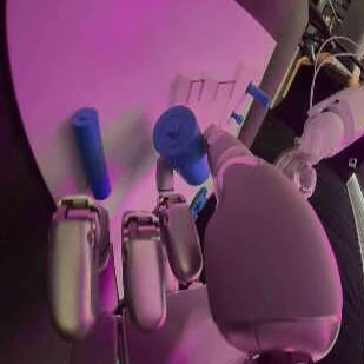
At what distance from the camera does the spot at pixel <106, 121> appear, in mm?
I'd say 96 millimeters.
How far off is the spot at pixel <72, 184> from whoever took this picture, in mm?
It's 94 millimeters away.
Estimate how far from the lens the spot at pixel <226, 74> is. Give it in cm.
Its depth is about 18 centimeters.
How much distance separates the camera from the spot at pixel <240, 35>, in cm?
Around 15 centimeters.
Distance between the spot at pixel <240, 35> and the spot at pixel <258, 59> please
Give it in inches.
Estimated: 4 inches.
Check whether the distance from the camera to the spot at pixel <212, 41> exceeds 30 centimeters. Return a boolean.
False
